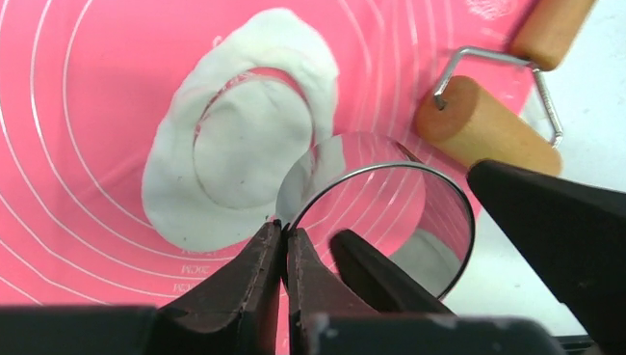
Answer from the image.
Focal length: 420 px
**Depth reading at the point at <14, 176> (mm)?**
171

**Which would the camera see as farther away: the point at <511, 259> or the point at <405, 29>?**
point at <511, 259>

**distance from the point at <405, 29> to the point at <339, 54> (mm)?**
41

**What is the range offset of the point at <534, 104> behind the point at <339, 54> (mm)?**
75

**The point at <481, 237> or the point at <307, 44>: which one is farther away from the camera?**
point at <481, 237>

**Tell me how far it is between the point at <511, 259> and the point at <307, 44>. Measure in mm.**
253

